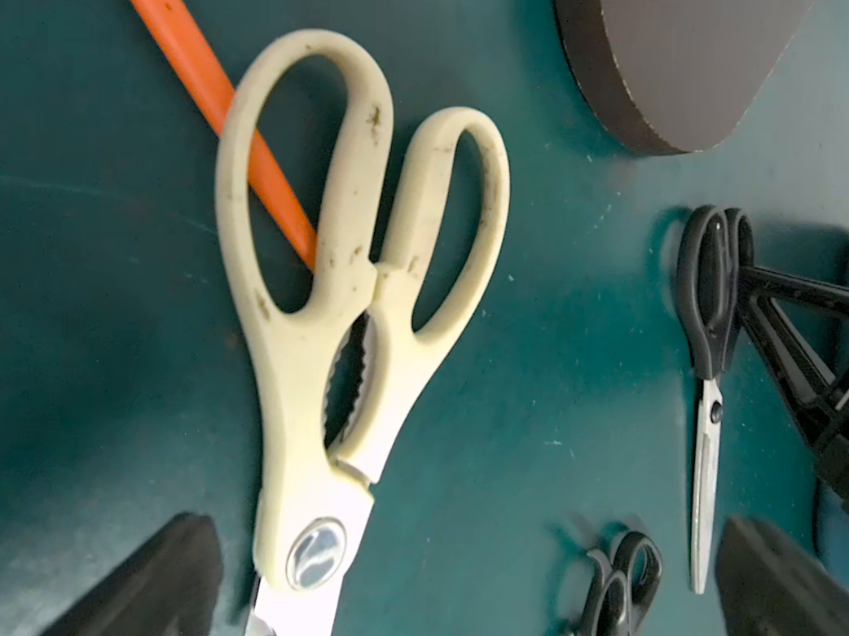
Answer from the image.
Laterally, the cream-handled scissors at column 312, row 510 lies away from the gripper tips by 3.6 centimetres left.
